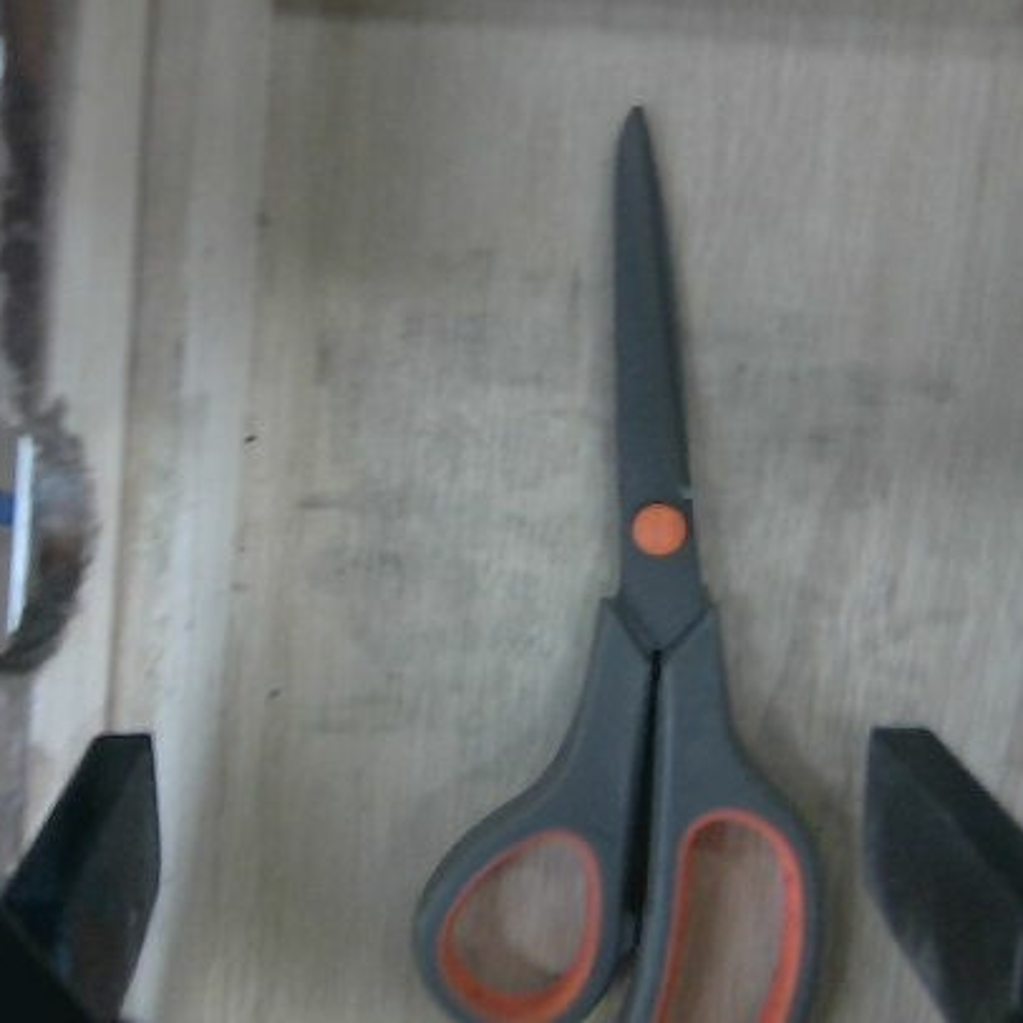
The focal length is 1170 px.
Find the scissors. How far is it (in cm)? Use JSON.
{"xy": [648, 772], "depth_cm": 22.2}
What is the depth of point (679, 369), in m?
0.216
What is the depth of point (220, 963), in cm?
24.1
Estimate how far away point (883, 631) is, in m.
0.221
